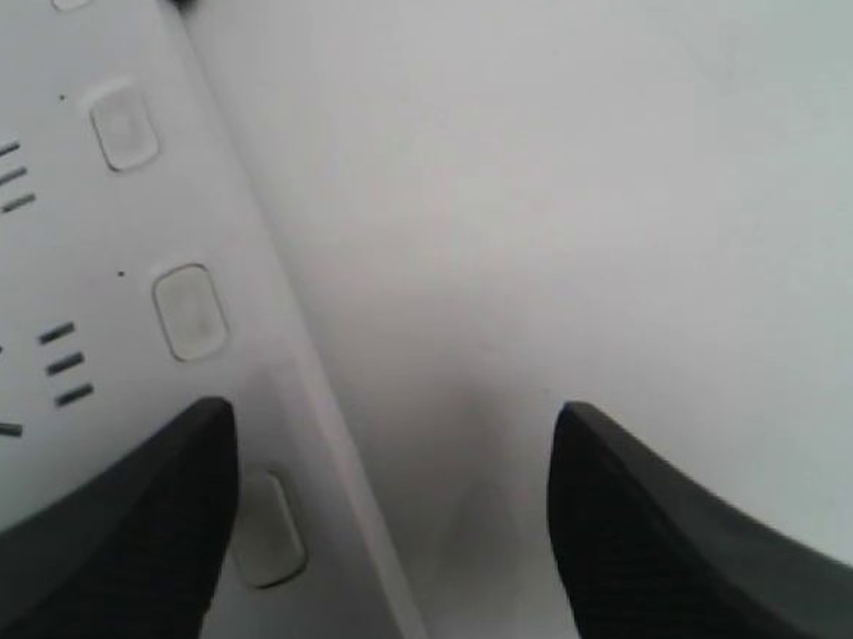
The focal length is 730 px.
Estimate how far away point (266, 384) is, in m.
0.129
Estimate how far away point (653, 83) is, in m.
0.160
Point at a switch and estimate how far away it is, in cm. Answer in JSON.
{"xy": [269, 527], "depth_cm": 12.3}
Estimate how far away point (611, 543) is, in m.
0.094
